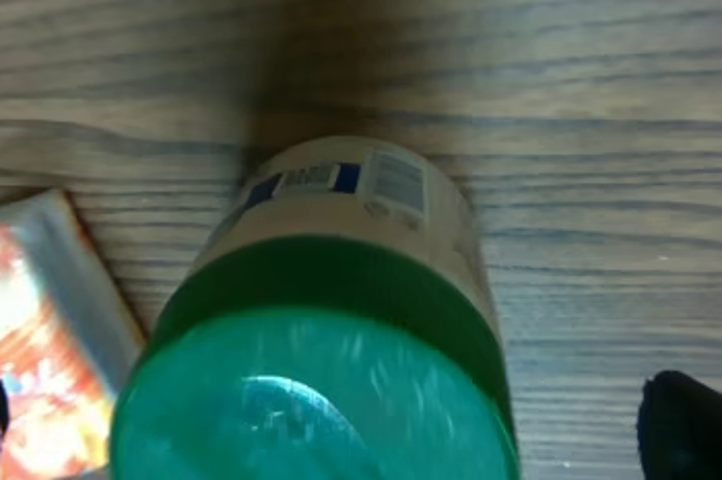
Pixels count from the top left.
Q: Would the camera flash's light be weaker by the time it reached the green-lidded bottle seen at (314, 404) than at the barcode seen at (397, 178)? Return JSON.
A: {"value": "no"}
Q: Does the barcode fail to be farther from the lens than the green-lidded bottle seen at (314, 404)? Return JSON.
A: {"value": "no"}
